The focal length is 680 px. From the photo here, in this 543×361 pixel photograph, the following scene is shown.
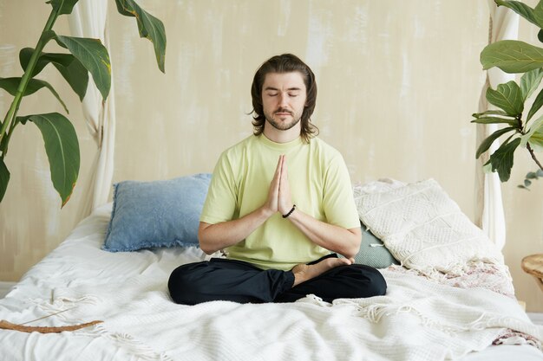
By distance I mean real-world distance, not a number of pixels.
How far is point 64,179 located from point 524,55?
3.86 ft

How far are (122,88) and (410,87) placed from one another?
1.55 metres

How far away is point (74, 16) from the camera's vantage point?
3.00m

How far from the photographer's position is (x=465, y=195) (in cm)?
367

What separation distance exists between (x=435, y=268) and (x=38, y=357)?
4.99 feet

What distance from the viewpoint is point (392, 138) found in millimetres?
3643

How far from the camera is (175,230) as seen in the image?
286 centimetres

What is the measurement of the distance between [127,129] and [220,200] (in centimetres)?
152

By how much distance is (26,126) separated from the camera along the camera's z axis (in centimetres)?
372

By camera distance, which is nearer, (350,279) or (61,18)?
(350,279)

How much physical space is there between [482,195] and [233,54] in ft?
4.94

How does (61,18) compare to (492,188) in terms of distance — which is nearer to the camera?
(492,188)

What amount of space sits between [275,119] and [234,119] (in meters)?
1.38

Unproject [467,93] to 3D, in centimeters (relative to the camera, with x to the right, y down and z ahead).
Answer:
(104, -46, 361)

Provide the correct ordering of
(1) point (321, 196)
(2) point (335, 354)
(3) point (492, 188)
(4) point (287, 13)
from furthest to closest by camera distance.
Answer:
(4) point (287, 13)
(3) point (492, 188)
(1) point (321, 196)
(2) point (335, 354)

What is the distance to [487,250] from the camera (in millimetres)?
2693

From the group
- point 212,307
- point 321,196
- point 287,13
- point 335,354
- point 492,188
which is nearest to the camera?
point 335,354

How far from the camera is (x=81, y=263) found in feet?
8.43

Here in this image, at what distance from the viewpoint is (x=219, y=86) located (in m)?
3.67

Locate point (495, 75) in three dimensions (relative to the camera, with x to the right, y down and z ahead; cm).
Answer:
(95, -44, 288)

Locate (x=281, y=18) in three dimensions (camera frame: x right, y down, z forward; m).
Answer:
(0.05, -0.86, 3.61)

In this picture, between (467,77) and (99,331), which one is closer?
(99,331)

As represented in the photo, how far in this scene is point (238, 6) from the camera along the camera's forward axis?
3613mm
